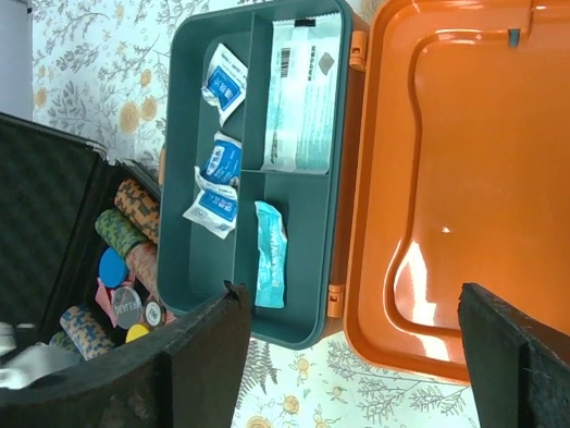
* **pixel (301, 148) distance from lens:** 311 mm
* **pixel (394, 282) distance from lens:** 278 mm
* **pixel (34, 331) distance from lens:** 675 mm
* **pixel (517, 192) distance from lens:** 251 mm
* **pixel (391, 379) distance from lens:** 386 mm
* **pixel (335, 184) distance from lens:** 270 mm
